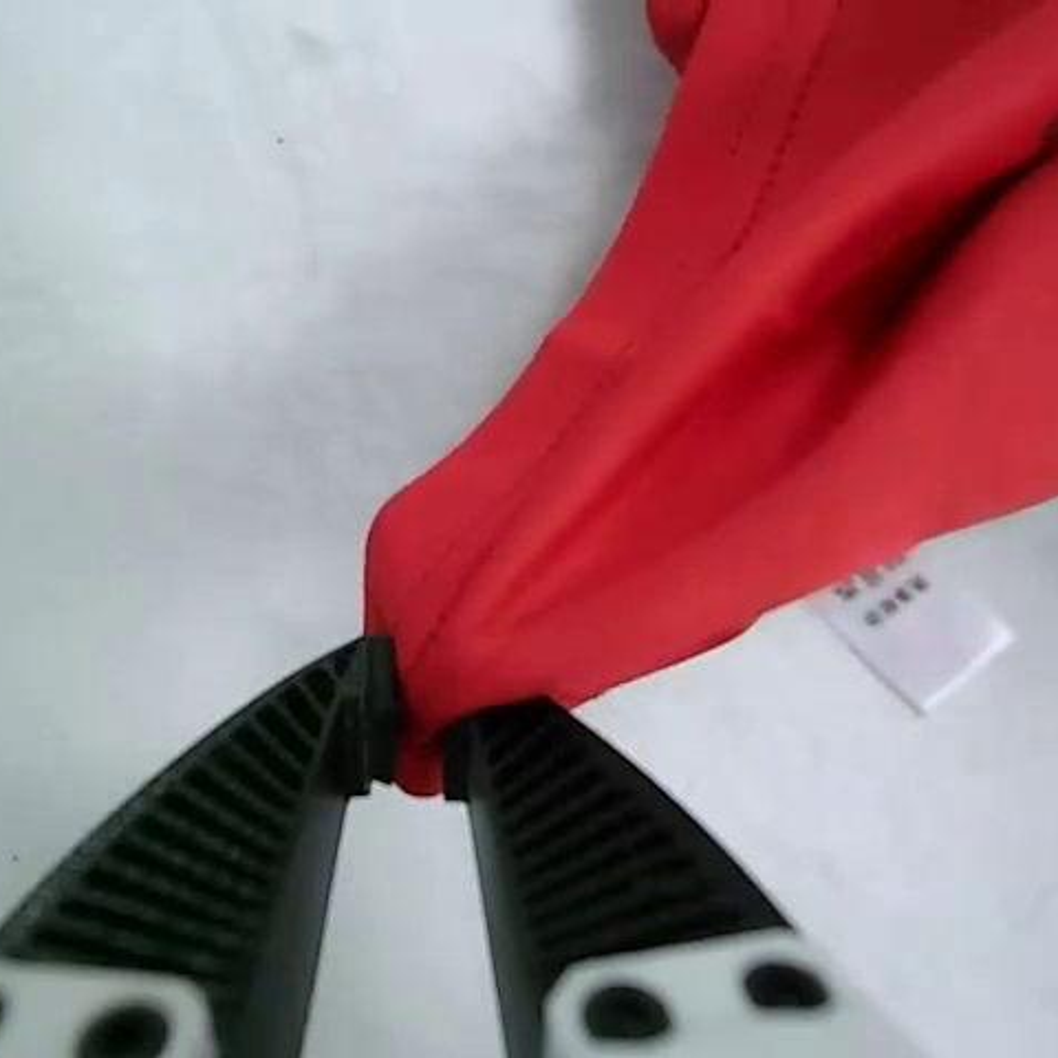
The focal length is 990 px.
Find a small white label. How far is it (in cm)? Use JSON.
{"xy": [913, 629], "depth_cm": 18.1}
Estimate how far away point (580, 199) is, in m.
0.177
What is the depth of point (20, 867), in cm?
22.3
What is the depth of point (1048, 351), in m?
0.145
